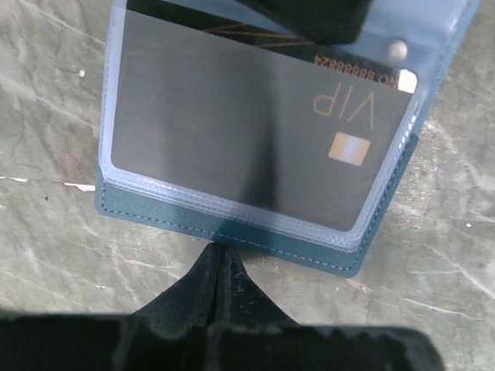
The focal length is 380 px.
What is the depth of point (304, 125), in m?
0.114
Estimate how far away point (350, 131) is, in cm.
11.3
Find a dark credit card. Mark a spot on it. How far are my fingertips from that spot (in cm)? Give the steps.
Where the fingertips would meet: at (223, 253), depth ≈ 14.9 cm
Dark credit card: at (259, 115), depth ≈ 11.5 cm
Ahead = object depth - fingertip depth = 11.5 - 14.9 = -3.4 cm
Right of the fingertips ≈ 1.2 cm
Down from the fingertips ≈ -4.6 cm
Total distance = √(ahead² + right² + down²) = √((-3.4)² + 1.2² + (-4.6)²) = 5.8 cm
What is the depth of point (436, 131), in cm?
12.2
